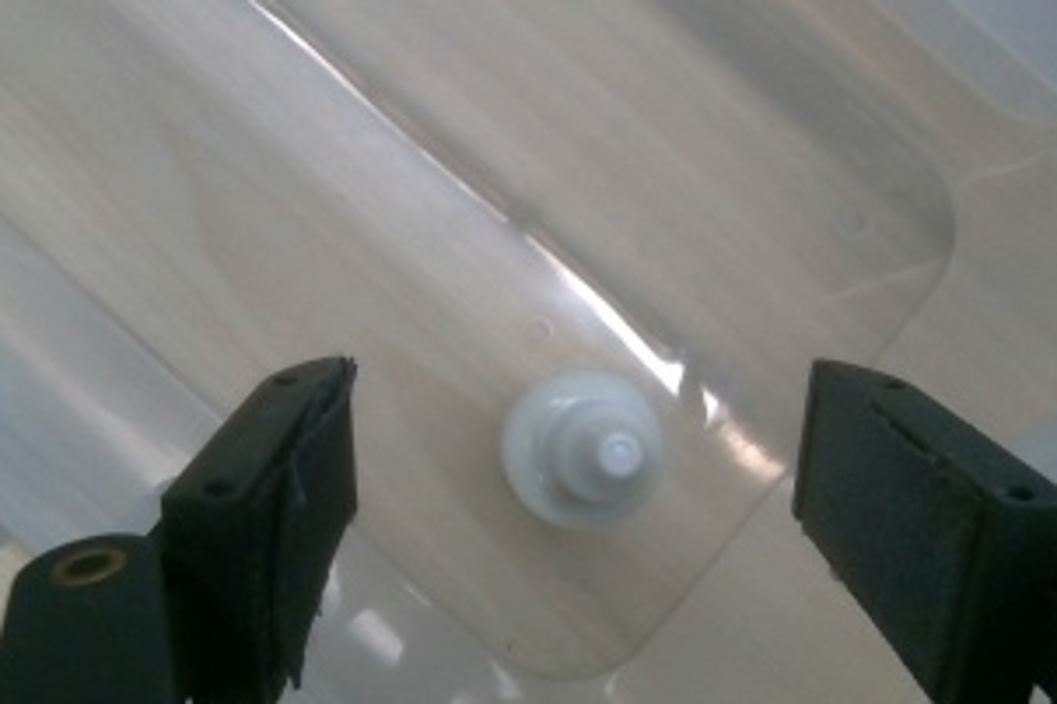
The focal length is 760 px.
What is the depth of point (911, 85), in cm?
20.8
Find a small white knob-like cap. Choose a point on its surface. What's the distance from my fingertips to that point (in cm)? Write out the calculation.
Where the fingertips would meet: pixel (565, 415), depth ≈ 11.2 cm
Small white knob-like cap: pixel (582, 436), depth ≈ 19.6 cm
Ahead = object depth - fingertip depth = 19.6 - 11.2 = 8.4 cm
Right of the fingertips ≈ 1.1 cm
Down from the fingertips ≈ 1.1 cm
Total distance = √(ahead² + right² + down²) = √(8.4² + 1.1² + 1.1²) = 8.5 cm
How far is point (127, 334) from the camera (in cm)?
19.2
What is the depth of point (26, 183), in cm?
19.2
